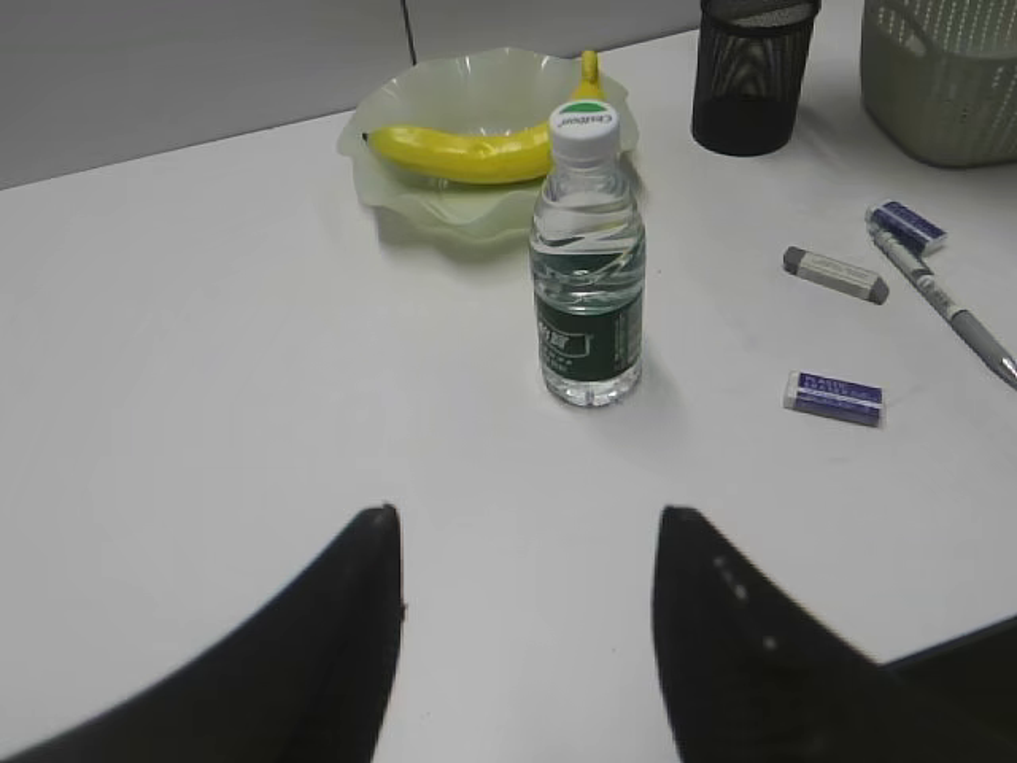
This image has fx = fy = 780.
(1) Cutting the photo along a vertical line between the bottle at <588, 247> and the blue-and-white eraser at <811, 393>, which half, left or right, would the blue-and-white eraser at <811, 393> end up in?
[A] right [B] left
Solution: [A] right
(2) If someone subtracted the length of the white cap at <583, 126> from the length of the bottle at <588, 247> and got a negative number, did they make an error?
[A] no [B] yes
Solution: [B] yes
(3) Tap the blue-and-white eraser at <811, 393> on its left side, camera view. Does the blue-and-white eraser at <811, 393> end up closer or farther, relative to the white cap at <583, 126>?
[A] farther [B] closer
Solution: [A] farther
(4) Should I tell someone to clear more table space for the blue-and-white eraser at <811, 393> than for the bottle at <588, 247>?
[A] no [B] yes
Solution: [A] no
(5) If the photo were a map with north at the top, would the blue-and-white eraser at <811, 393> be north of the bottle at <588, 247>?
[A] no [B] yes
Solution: [A] no
